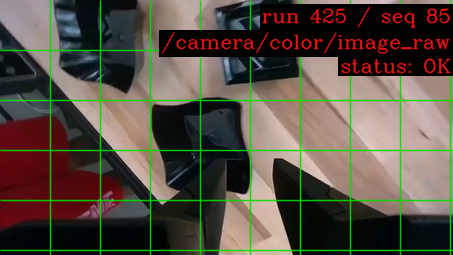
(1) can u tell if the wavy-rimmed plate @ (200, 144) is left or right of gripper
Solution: Left.
